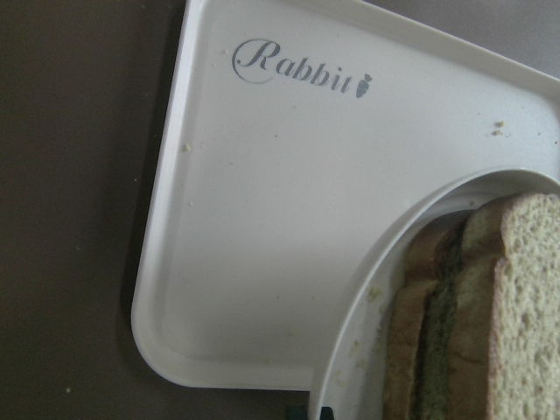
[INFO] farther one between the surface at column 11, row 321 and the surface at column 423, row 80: surface at column 423, row 80
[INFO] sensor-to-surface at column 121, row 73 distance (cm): 20.9
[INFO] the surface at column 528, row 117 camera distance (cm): 30.4
